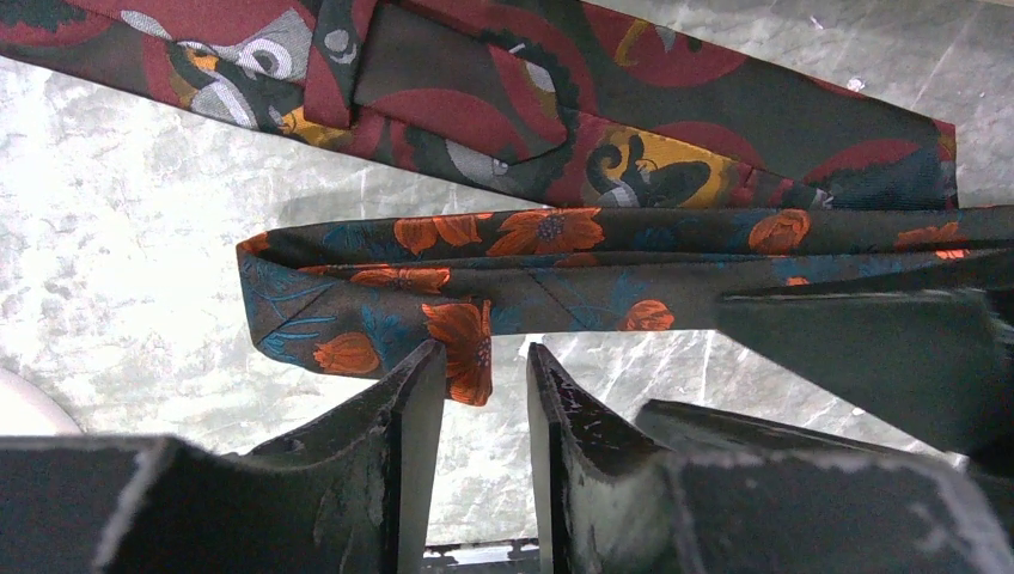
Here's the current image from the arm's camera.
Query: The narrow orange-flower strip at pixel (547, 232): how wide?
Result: About 17mm, judging by the image.
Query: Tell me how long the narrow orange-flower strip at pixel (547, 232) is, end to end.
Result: My estimate is 36mm.
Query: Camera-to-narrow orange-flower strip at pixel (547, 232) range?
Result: It's 193mm away.
